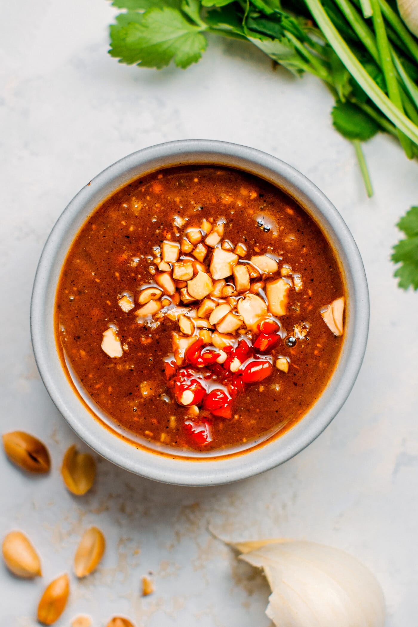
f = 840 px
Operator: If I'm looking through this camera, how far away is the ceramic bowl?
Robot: 21.5cm
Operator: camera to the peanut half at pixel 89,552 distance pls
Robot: 24.2cm
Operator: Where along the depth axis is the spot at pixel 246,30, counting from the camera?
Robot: 22.8cm
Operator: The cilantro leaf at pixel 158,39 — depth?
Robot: 23.0cm
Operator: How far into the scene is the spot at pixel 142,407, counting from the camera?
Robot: 21.6cm
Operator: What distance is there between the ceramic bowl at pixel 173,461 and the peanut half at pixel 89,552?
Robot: 4.8cm
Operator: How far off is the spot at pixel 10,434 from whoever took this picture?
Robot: 24.1cm
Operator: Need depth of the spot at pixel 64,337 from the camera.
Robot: 21.7cm
